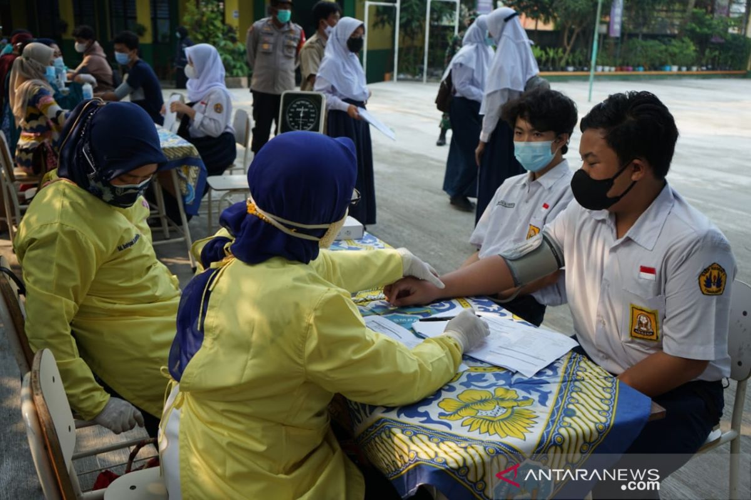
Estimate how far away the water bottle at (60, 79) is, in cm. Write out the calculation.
Edge pixels: (58, 66), (61, 89)
Physical size ≈ 21.9 cm
Apparent size = √((61 - 58)² + (89 - 66)²) = 23 px
Focal length ≈ 680 px
Depth = focal length × physical size / apparent size = 680 × 21.9 / 23 = 647.5 cm
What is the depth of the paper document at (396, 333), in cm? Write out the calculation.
Edge pixels: (363, 316), (418, 344)
Physical size ≈ 16.2 cm
Apparent size = √((418 - 363)² + (344 - 316)²) = 62 px
Depth = focal length × physical size / apparent size = 680 × 16.2 / 62 = 177.7 cm
